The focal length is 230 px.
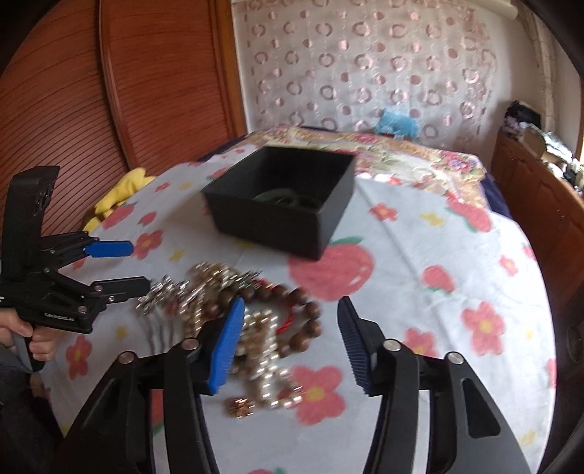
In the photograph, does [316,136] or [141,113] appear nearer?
[141,113]

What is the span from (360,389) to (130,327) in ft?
0.664

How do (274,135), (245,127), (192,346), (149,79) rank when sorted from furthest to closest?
(245,127) > (274,135) > (149,79) > (192,346)

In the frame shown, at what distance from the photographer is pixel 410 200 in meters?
0.263

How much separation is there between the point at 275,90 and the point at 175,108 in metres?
1.341

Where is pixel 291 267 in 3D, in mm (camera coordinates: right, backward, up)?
(1, -203, -20)

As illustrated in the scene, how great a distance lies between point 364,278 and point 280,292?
75 mm

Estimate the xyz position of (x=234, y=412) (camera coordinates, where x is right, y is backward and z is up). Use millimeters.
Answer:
(-36, -113, -108)

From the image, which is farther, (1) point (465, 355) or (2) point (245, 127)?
(2) point (245, 127)

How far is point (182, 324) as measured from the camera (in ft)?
0.545

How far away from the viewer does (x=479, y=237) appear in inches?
7.96

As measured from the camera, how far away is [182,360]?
0.067 meters

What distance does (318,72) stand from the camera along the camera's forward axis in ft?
5.033

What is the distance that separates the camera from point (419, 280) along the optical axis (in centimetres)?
17.6

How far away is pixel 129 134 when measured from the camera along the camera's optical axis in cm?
66.1

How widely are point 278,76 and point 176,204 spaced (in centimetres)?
205.5

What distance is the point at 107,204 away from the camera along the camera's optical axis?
1.617 feet
